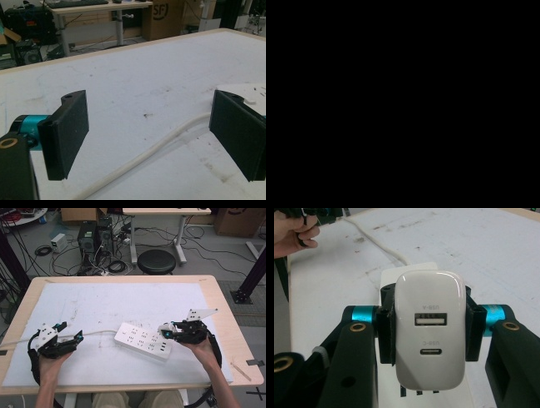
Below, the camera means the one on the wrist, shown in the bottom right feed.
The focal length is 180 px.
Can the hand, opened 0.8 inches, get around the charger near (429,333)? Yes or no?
no
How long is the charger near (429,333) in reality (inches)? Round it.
I'd say 2 inches.
